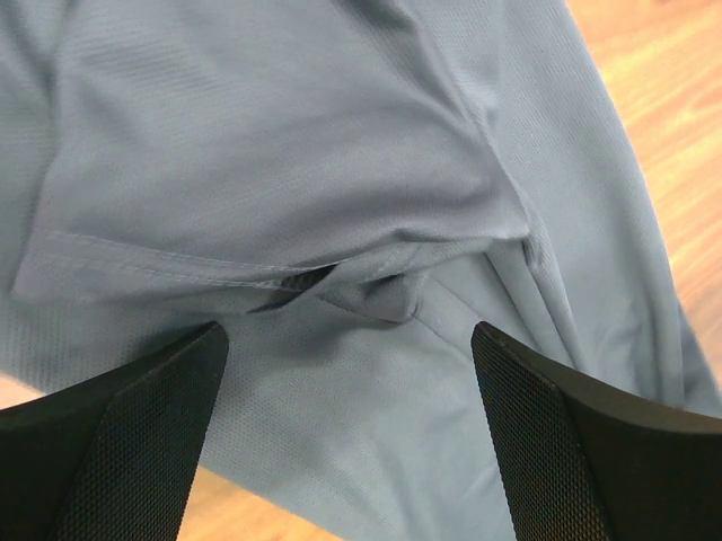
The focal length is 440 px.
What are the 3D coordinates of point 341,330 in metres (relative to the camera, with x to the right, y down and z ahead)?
(-0.009, 0.022, 0.176)

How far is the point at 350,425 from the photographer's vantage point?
0.186 metres

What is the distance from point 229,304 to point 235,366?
25 mm

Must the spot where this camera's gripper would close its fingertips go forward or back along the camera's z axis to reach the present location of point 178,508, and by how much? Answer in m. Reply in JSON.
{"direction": "back", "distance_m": 0.036}

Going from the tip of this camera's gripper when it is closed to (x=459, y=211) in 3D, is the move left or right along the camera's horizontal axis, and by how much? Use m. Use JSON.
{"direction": "right", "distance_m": 0.043}

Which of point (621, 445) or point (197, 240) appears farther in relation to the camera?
point (197, 240)

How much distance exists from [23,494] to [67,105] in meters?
0.100

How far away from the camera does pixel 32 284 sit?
12.3 centimetres

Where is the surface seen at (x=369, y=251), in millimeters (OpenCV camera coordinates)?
(2, -9, 161)

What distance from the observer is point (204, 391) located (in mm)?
131

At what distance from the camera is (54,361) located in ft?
0.426

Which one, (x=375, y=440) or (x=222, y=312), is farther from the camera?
(x=375, y=440)

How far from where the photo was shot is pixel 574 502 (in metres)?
0.077

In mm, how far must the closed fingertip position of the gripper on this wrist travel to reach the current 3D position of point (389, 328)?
41

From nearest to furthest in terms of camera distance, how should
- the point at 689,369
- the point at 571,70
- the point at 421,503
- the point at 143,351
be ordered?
the point at 143,351 < the point at 571,70 < the point at 421,503 < the point at 689,369

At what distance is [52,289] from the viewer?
0.412ft

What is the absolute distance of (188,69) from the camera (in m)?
0.126

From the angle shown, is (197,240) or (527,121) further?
(527,121)

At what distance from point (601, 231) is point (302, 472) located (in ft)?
0.593

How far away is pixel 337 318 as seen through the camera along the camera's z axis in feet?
0.570

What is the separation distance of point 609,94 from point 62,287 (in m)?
0.230

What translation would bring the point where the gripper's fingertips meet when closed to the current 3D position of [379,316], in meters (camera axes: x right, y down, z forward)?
(0.013, -0.003, 0.028)

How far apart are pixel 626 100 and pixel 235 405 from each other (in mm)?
219

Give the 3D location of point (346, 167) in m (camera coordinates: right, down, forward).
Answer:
(-0.006, -0.037, 0.150)

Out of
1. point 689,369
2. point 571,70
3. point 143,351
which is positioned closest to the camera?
point 143,351

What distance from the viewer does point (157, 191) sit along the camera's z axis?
131mm

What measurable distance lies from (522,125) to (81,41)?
0.159 m
